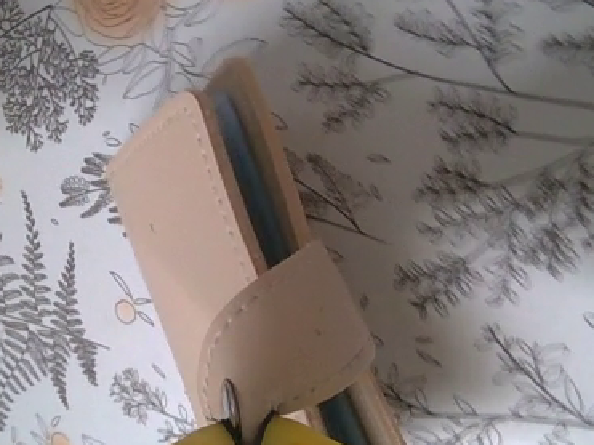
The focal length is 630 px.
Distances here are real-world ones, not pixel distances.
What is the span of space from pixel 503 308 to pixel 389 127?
1.89 inches

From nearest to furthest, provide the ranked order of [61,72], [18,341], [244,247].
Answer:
[244,247] < [61,72] < [18,341]

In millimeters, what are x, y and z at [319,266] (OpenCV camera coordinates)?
(3, 7, 100)

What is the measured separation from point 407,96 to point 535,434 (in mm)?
81

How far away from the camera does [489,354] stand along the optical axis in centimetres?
14.6

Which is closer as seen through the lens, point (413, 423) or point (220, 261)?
point (220, 261)

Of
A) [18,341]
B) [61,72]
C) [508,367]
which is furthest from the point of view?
[18,341]

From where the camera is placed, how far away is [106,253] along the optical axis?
19.7cm

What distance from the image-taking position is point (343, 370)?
9.4cm

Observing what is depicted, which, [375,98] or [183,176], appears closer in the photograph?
[183,176]

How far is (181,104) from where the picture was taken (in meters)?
0.114

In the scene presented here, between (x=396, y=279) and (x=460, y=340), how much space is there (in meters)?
0.020

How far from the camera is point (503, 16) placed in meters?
0.134

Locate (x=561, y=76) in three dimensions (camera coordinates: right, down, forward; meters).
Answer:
(0.053, -0.030, 0.131)

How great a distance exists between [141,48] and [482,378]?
127mm

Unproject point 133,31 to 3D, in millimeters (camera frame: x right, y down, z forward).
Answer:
(-48, -56, 179)

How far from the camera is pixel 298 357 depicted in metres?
0.092

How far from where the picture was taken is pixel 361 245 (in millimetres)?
157

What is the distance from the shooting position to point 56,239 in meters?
0.207

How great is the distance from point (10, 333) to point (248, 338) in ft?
0.562

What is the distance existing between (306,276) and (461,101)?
6.5 centimetres

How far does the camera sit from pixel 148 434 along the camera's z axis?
0.658 ft
